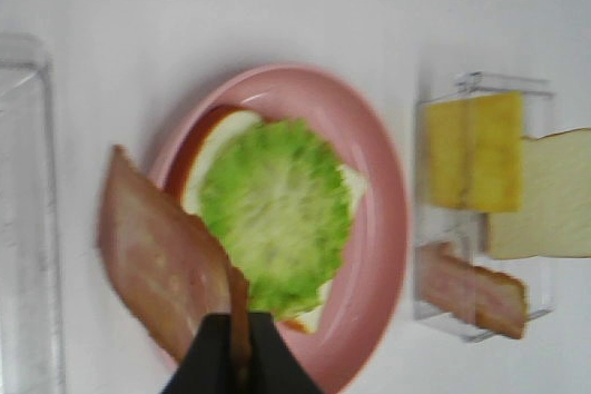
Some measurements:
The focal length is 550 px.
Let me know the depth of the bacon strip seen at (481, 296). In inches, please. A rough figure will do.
16
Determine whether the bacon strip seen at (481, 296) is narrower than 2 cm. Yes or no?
no
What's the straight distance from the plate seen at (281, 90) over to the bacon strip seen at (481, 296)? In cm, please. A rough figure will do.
21
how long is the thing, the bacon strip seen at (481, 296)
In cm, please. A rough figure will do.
10
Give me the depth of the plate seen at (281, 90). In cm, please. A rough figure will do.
34
